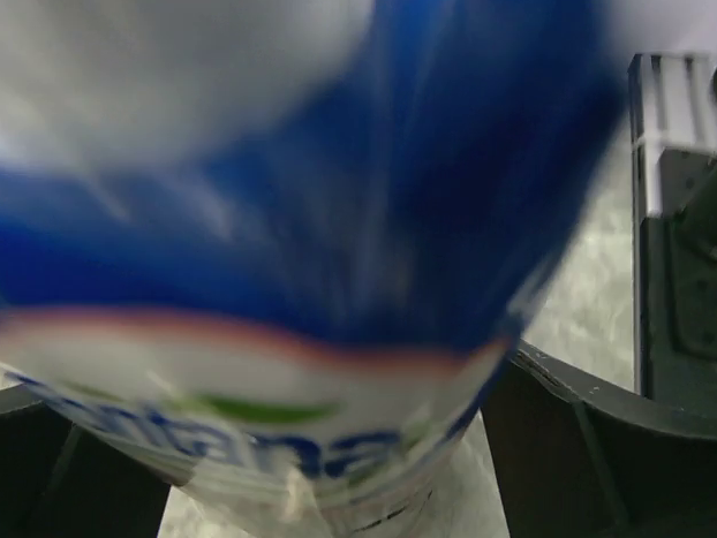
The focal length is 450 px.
Input: What distance is the surface at 603,491 from the camera at?
Output: Its depth is about 7.0 cm.
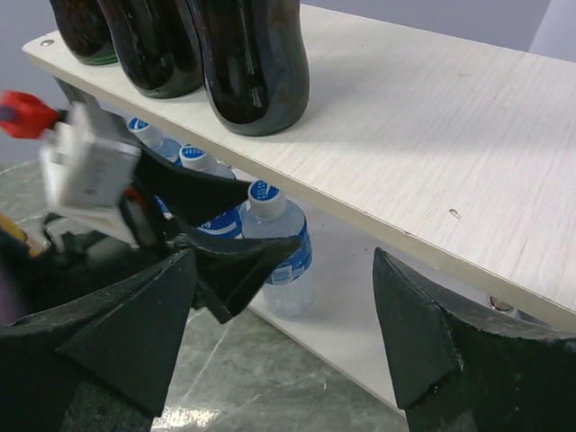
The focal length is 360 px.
Input: What distance is the surface at 481,382 from the camera at?
Output: Its depth is about 6.0 cm.
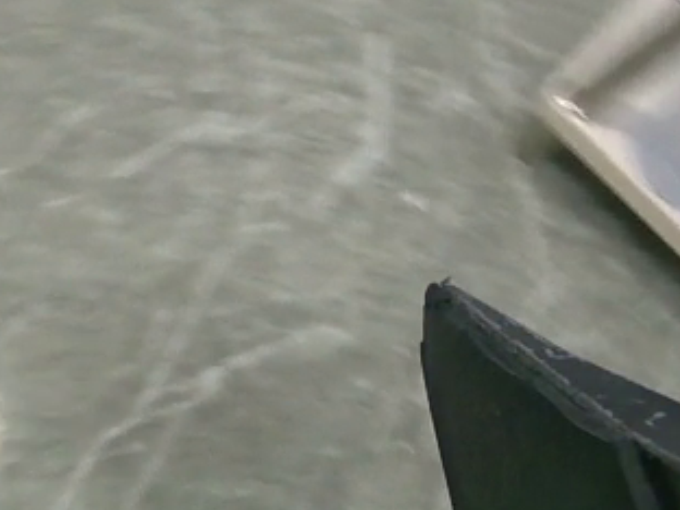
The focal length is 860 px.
Input: What distance is the surface at 192,88 from the camera at?
Output: Its depth is about 53.1 cm.
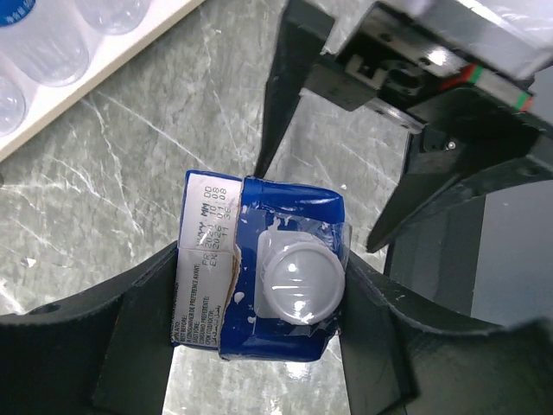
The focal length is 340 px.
Input: What distance is the surface at 51,213 from the camera at?
Output: Its depth is about 39.3 cm.
